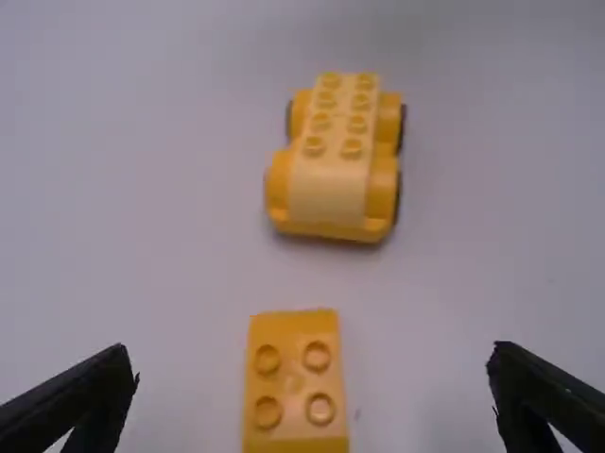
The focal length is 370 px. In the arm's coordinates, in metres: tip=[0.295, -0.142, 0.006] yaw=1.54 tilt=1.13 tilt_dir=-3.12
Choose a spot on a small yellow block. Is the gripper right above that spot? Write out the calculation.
Small yellow block: pixel (294, 382)
Where the gripper would land: (322, 391)
Error right in the picture ≈ -0.008 m
Error up in the picture ≈ 0.003 m
Picture right, in the arm's axes = (cos(yaw), sin(yaw)) = (cos(1.54), sin(1.54)) = (0.031, 1.000)
Picture up, in the arm's axes = (-sin(yaw), cos(yaw)) = (-1.000, 0.031)
Move = error right × picture right + error up × picture up = -0.008 × (0.031, 1.000) + 0.003 × (-1.000, 0.031) = (-0.003, -0.008) m
New position = tip + move = (0.295, -0.142) + (-0.003, -0.008) = (0.292, -0.150) m
Length of the move = √((-0.003)² + (-0.008)²) = 0.009 m
Lined up (within 0.02 m)? 0.009 < 0.02, so yes
